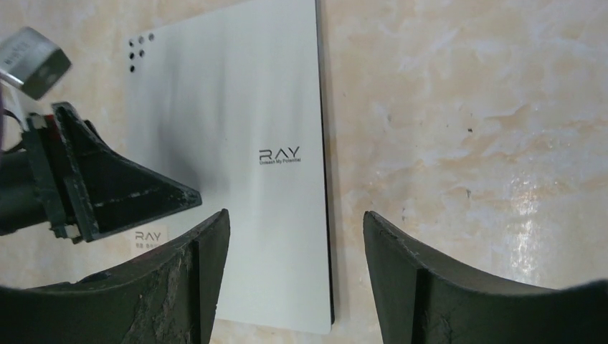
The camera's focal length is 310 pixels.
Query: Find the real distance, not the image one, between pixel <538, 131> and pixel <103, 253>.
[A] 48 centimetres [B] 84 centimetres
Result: [A] 48 centimetres
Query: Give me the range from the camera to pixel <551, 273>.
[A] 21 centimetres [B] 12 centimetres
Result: [A] 21 centimetres
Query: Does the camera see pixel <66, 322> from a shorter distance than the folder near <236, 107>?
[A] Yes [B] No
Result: [A] Yes
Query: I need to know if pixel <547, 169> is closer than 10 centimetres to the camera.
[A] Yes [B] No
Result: [B] No
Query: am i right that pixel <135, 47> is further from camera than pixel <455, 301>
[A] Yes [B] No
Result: [A] Yes
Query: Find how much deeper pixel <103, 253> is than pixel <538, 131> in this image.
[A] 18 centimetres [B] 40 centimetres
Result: [A] 18 centimetres
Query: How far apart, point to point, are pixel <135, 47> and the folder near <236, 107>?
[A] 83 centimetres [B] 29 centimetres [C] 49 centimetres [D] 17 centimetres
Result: [D] 17 centimetres
